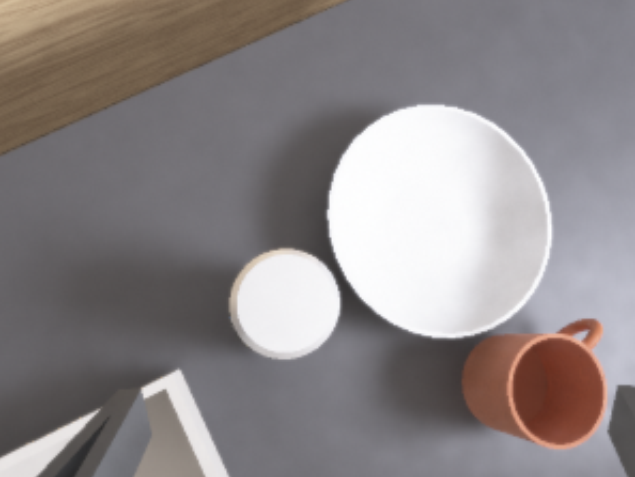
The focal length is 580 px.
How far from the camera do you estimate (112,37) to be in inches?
38.20

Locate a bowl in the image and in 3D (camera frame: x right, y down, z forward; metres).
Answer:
(439,221), at (0.108, -0.015, 0.503)

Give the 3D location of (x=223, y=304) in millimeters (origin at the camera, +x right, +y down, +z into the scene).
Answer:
(-72, 51, 470)

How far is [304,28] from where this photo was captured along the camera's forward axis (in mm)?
519

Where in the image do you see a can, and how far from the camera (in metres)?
(283,304), 0.355 metres

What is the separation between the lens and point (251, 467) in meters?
0.454

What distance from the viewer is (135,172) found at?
1.567 feet

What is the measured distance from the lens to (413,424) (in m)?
0.476

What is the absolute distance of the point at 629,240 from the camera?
533 mm

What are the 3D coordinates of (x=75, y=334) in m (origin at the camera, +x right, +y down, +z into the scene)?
(-0.174, 0.069, 0.453)

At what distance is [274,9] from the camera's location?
1168 millimetres

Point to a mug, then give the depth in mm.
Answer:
[541,386], 492 mm

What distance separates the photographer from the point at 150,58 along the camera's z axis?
1.098 metres
